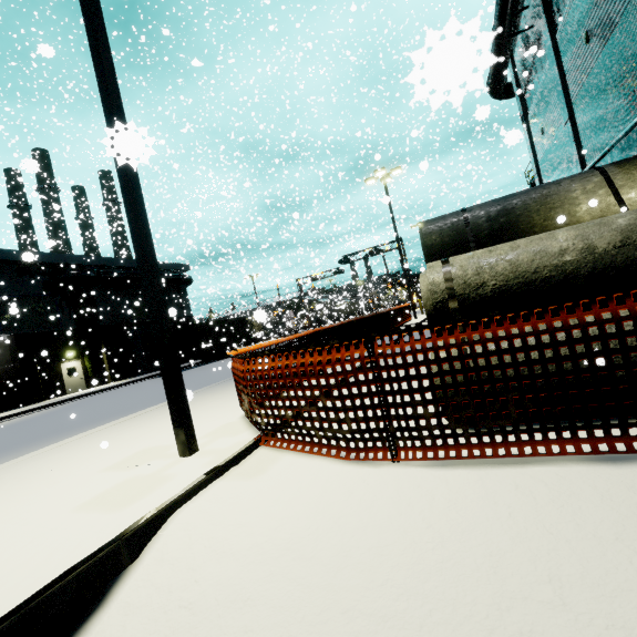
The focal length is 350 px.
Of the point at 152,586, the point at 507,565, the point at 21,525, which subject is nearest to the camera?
the point at 507,565

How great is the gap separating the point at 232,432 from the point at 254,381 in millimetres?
1122

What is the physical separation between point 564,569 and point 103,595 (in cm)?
306

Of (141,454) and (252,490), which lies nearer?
(252,490)

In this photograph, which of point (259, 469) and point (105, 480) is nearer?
point (259, 469)

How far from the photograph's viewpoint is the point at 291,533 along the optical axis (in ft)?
8.31

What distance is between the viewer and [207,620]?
203 cm

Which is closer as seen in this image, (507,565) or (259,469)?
(507,565)

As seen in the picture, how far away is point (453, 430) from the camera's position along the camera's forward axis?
3.07 m

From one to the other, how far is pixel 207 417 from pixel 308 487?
391 centimetres

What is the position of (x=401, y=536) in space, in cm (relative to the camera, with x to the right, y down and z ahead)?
(52, 136, 223)

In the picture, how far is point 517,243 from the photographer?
13.3ft

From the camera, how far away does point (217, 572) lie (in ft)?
7.80

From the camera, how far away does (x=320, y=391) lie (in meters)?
3.64

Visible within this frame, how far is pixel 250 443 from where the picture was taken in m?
4.82

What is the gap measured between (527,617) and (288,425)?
9.40 feet

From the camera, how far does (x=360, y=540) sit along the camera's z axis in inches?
90.3

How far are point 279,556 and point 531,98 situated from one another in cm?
2751

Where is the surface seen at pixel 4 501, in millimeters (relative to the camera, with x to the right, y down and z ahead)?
(-3782, 2204, 4186)

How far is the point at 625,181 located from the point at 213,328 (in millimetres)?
28854

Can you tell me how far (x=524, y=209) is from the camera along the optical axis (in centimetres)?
920

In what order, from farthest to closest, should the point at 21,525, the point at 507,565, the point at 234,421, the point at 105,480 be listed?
1. the point at 234,421
2. the point at 105,480
3. the point at 21,525
4. the point at 507,565

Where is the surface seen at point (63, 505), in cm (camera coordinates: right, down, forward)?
(-264, 194, 361)
